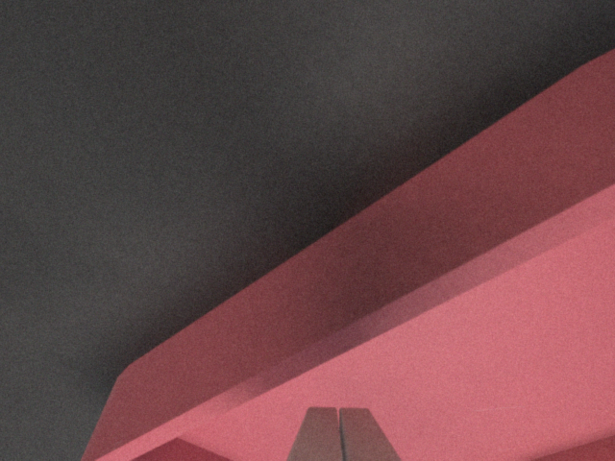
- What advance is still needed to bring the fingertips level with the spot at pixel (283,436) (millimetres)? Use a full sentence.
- Measured along the approach axis, the fingertips are short of the spot at pixel (283,436) by 40 millimetres.
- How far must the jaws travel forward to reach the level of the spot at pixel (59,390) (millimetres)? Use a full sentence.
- The gripper's remaining advance to be level with the spot at pixel (59,390) is 27 millimetres.
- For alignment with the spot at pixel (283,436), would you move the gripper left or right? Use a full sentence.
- From the hand's current position, the spot at pixel (283,436) is to the left.
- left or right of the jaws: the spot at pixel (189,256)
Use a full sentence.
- The side of the gripper that the spot at pixel (189,256) is on is the left.
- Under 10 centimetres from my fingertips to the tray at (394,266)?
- yes
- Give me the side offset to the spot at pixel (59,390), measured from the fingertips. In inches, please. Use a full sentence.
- The lateral move that lines the hand up with the spot at pixel (59,390) is 3.6 inches to the left.
